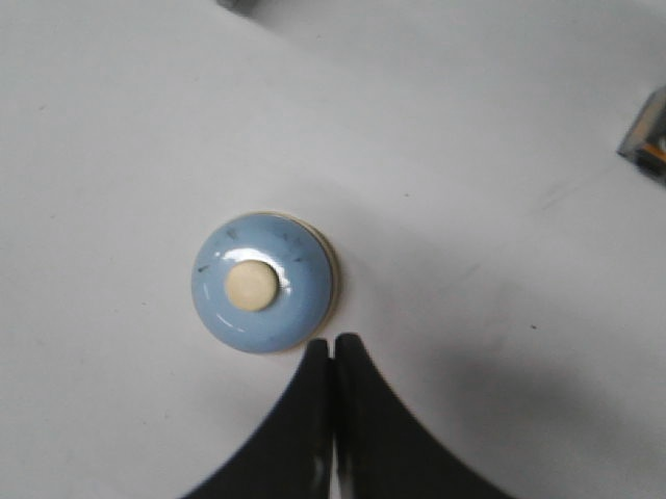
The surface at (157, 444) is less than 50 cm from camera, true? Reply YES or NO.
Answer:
YES
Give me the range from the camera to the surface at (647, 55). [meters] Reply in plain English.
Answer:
The surface at (647, 55) is at a depth of 0.23 m.
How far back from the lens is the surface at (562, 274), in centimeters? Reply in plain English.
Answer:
The surface at (562, 274) is at a depth of 23 cm.
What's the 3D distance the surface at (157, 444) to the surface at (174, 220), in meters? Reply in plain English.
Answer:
The surface at (174, 220) lies at a distance from the surface at (157, 444) of about 0.10 m.
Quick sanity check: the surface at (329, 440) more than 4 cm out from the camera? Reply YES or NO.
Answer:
YES
